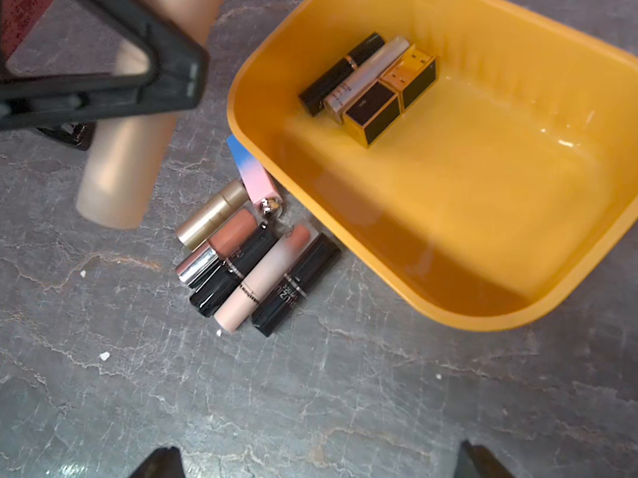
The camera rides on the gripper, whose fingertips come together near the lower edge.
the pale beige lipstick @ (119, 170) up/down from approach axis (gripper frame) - 53 mm up
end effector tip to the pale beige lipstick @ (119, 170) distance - 97 mm
